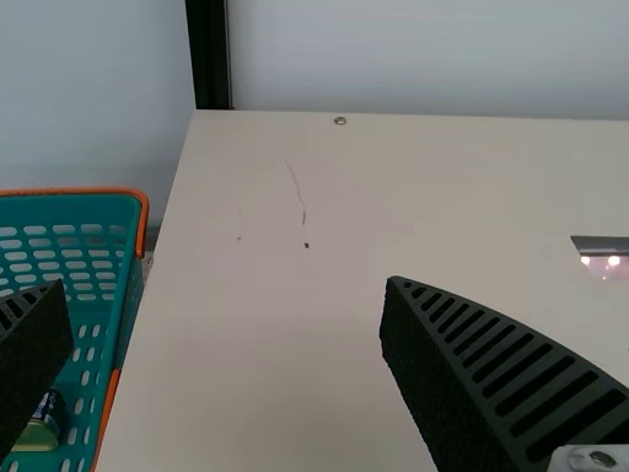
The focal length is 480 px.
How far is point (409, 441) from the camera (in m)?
0.296
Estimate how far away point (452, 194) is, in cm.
45.2
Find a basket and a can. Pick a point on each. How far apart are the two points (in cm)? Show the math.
Basket: pixel (116, 208), depth ≈ 53.3 cm
Can: pixel (44, 420), depth ≈ 49.1 cm
Offset across the image ≈ 23.4 cm
Depth offset = 53.3 − 49.1 = 4.2 cm
Total distance = √(offset across the image² + depth offset²) = √(23.4² + 4.2²) = 23.8 cm
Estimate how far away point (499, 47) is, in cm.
52.6
